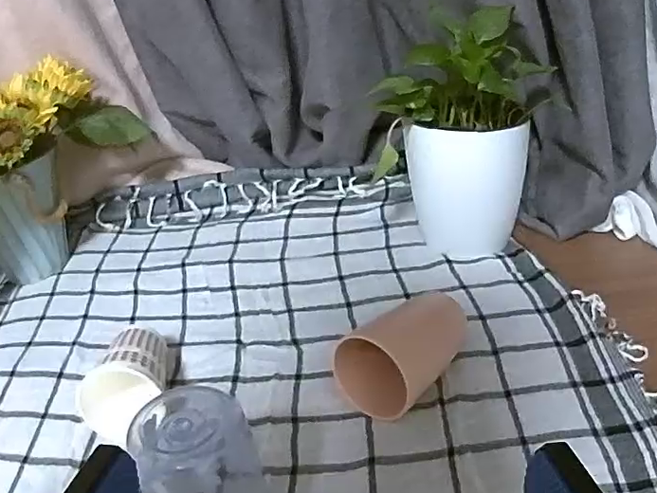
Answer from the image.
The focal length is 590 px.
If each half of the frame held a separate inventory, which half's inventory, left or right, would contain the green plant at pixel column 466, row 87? right
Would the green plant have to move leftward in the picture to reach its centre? yes
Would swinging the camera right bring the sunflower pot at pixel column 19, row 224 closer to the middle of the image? no
